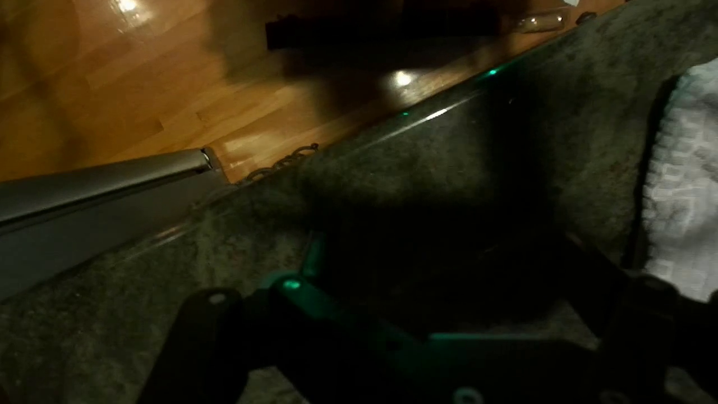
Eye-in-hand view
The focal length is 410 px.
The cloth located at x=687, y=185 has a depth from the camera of 34 centimeters.
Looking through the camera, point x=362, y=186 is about 40 centimeters away.
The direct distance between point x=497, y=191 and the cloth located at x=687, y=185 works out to 15 centimeters.
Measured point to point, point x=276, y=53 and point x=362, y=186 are 103 centimeters apart.
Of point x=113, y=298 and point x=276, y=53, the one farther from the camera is point x=276, y=53.
